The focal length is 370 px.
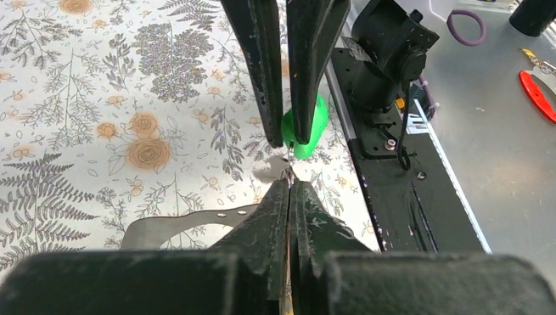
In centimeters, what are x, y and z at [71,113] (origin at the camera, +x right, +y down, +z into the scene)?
(-23.0, -5.0, 41.8)

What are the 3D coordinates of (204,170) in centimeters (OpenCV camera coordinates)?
(-7.9, 1.4, 40.6)

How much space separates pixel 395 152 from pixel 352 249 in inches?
15.74

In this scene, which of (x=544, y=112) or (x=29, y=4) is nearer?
(x=29, y=4)

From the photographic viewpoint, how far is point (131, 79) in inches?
18.18

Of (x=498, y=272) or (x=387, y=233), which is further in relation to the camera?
(x=387, y=233)

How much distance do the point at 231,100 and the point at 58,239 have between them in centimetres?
23.8

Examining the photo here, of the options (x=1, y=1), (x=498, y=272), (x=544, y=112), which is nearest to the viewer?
(x=498, y=272)

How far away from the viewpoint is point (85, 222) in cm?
35.4

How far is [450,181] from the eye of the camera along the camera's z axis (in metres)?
0.45

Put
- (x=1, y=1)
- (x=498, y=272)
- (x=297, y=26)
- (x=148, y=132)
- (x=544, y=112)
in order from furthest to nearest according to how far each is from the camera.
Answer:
(x=544, y=112) > (x=1, y=1) > (x=148, y=132) > (x=297, y=26) > (x=498, y=272)

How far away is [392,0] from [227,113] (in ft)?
0.76

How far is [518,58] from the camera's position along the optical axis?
64.1 cm

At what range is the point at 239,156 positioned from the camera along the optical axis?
423 mm

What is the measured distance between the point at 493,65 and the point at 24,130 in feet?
2.28

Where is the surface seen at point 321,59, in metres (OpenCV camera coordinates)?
(0.018, -0.040, 0.147)

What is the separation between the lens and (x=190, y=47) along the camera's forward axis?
0.51 meters

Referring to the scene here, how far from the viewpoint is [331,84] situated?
51.0 centimetres

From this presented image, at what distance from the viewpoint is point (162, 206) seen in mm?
375

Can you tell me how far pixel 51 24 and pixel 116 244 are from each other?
333 mm

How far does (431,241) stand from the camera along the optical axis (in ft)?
1.31

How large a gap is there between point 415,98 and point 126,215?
1.351 ft

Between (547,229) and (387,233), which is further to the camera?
(547,229)
